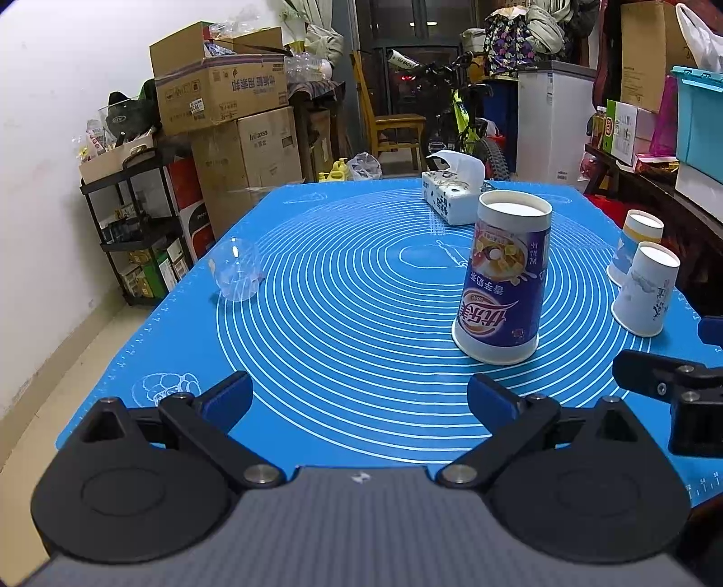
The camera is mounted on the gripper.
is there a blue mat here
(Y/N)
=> Y
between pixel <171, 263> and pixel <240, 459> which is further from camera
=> pixel <171, 263>
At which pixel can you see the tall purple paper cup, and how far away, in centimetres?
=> <502, 289>, 21.0 cm
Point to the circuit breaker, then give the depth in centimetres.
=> not found
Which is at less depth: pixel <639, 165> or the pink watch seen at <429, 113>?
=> not visible
